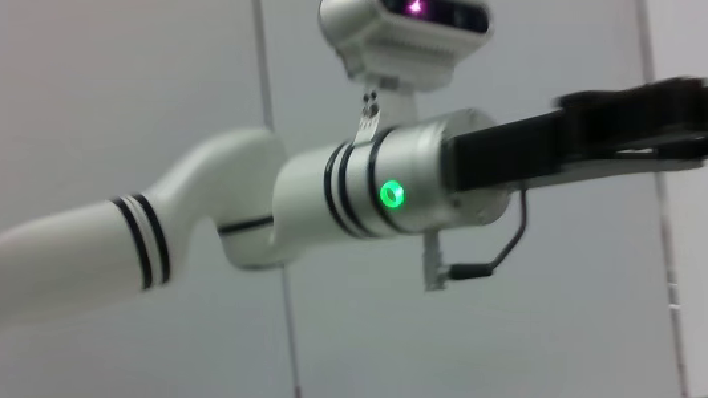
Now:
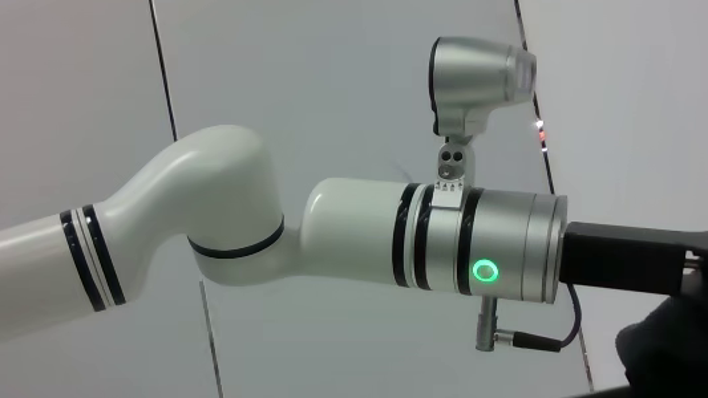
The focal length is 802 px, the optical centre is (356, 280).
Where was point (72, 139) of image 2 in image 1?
[163, 103]
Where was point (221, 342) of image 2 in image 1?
[298, 315]
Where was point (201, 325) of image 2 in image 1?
[279, 296]
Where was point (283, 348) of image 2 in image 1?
[360, 324]
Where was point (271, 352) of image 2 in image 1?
[348, 327]
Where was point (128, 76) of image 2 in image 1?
[221, 40]
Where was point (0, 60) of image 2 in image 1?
[98, 20]
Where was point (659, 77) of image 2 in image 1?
out of view
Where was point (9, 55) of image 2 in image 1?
[107, 15]
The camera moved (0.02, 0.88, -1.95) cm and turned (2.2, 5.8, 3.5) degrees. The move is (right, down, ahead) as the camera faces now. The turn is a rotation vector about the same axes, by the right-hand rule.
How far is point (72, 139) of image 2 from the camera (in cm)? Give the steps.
In image 1: (163, 103)
Lens distortion: small
Corrected for the turn = (163, 103) rotated by (-2.2, -5.8, -3.5) degrees = (67, 145)
Shift in y = 145 - 139 = 6 px, too small to triangulate
Depth by eye ~ 80.6 cm
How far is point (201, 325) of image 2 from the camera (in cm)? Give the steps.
In image 1: (279, 296)
Lens distortion: small
Corrected for the turn = (279, 296) rotated by (-2.2, -5.8, -3.5) degrees = (198, 335)
Shift in y = 335 - 325 = 10 px
Pixels from centre = 335 - 280 = 55 px
Depth = (focal length * move down - pixels from centre * move ahead) / shift = (802 * 0.88 - 55 * (-1.95)) / 10 = (705.76 - (-107.25)) / 10 = 813.01 / 10 = 81.3 cm
